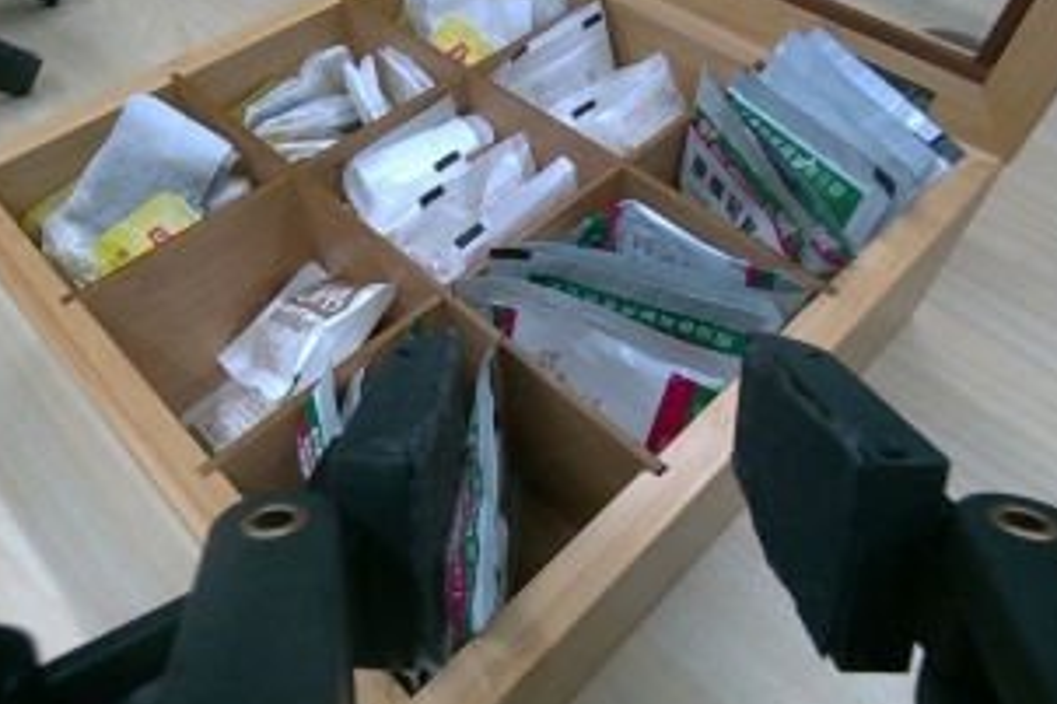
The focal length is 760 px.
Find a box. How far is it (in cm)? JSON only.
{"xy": [624, 513], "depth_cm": 15.9}
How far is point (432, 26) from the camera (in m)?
0.285
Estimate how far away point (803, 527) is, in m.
0.082
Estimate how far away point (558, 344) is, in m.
0.200
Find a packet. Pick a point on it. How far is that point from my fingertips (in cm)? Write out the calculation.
Where the fingertips would meet: at (594, 383), depth ≈ 11.2 cm
Packet: at (309, 327), depth ≈ 21.2 cm
Forward = object depth - fingertip depth = 21.2 - 11.2 = 10.0 cm
Right of the fingertips ≈ -7.1 cm
Down from the fingertips ≈ -1.0 cm
Distance = √(forward² + right² + down²) = √(10.0² + (-7.1)² + (-1.0)²) = 12.3 cm
